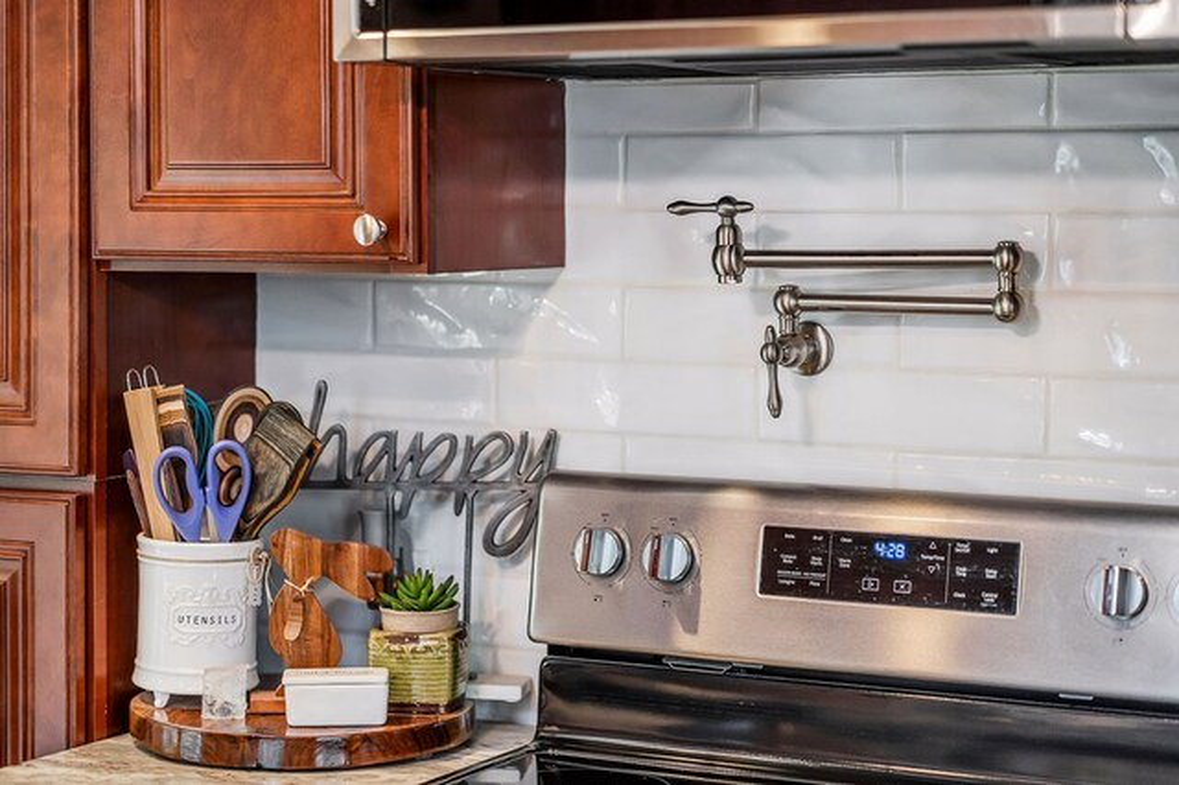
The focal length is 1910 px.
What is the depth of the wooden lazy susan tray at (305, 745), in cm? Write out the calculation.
Edge pixels: (128, 727), (470, 738)
Physical size across the line of sight ≈ 32.7 cm
Size in pixels = √((470 - 128)² + (738 - 727)²) = 342 px
Depth = focal length · physical size / size in pixels = 1910 · 32.7 / 342 = 182.6 cm
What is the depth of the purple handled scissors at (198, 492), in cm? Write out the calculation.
Edge pixels: (220, 440), (220, 542)
Physical size across the line of sight ≈ 10.2 cm
Size in pixels = 542 - 440 = 102 px
Depth = focal length · physical size / size in pixels = 1910 · 10.2 / 102 = 191.0 cm
